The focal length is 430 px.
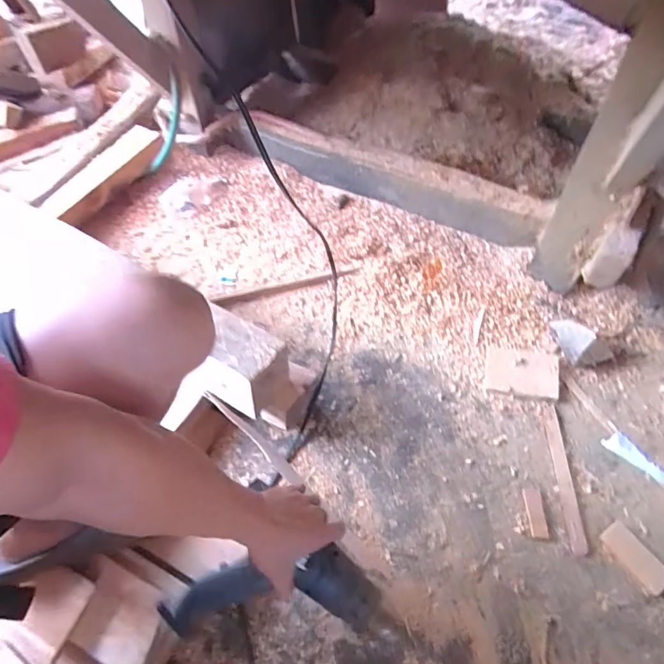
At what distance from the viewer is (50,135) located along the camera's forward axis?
49.38 inches

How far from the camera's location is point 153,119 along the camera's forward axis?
1.149m

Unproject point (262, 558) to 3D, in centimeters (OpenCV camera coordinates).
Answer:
(-7.5, 24.6, 46.8)

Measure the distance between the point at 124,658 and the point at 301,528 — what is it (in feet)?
0.989

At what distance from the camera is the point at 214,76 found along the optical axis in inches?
42.53

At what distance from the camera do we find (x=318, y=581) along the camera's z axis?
51.2 centimetres

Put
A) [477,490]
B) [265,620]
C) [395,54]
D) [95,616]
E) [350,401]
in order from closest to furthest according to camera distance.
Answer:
[95,616] → [265,620] → [477,490] → [350,401] → [395,54]

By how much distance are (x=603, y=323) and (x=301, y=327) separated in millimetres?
600

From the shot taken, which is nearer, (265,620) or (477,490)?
(265,620)

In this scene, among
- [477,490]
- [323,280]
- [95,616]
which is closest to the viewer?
[95,616]

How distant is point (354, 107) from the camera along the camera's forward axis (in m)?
1.152

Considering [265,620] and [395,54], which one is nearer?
[265,620]

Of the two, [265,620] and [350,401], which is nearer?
[265,620]

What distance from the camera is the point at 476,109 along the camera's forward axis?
1099 millimetres

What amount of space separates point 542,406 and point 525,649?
1.208 ft

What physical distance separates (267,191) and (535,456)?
0.860 m

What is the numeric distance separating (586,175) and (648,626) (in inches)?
26.32

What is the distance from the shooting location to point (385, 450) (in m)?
0.748

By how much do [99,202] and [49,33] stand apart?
77.8 centimetres

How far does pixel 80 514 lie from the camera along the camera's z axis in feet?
1.015

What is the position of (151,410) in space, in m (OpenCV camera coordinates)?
(-0.157, 0.068, 0.376)

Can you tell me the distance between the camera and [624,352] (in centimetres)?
81.9

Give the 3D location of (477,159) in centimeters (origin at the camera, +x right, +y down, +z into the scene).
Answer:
(35.7, -42.2, 105.6)
